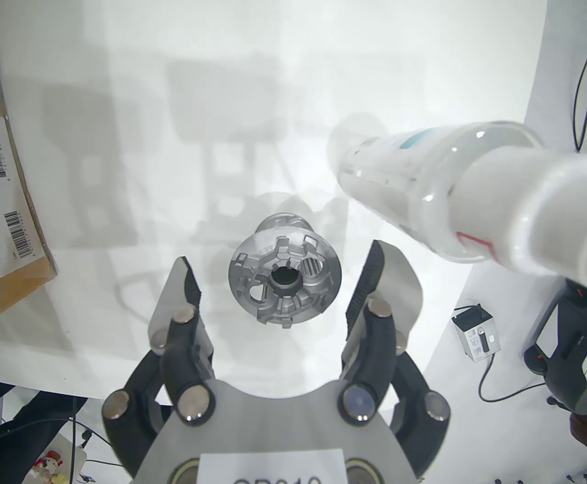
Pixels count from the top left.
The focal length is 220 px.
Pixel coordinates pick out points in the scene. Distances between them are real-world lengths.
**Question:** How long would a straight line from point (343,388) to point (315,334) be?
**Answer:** 15.0 cm

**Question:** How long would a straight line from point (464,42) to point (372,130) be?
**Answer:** 7.1 cm

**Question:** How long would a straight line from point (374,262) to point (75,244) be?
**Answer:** 21.5 cm

